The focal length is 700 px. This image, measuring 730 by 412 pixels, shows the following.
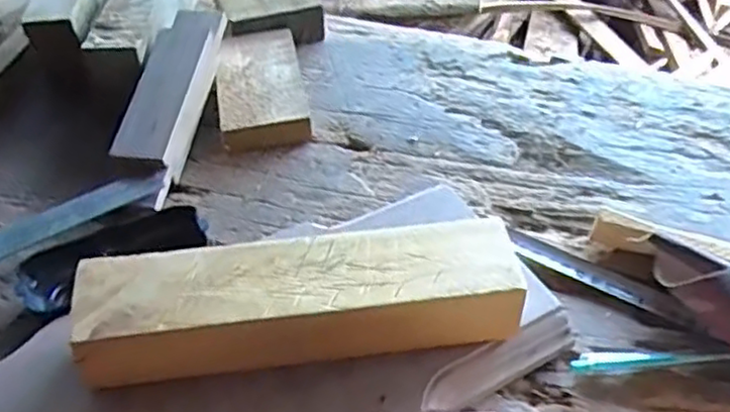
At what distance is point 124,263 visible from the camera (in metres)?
0.370

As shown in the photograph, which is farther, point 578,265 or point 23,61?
point 23,61

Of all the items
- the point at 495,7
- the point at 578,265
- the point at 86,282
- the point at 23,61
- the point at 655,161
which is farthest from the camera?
the point at 495,7

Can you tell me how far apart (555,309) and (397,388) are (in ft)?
0.346

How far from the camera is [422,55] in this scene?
2.027 feet

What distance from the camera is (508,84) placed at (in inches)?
23.12

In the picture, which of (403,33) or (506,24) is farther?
(506,24)

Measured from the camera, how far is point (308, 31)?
621mm

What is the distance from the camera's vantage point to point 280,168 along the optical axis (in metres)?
0.519

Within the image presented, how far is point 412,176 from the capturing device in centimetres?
51.2

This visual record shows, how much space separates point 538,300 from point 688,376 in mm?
91

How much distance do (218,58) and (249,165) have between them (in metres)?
0.109

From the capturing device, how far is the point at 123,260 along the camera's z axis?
37.1 centimetres

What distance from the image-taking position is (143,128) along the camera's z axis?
49.8cm

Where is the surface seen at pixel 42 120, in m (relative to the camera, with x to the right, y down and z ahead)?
(-0.248, -0.066, 0.542)

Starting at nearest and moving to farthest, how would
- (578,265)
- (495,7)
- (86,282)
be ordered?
(86,282)
(578,265)
(495,7)

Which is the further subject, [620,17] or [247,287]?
[620,17]

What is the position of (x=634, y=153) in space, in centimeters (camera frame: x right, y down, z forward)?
(20.3, -3.9, 52.3)

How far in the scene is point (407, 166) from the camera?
0.520 m

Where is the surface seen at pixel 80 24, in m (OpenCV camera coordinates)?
(-0.224, -0.143, 0.554)

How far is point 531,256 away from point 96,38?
359 millimetres

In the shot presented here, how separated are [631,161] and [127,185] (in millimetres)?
366

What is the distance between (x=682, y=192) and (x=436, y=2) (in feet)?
3.058
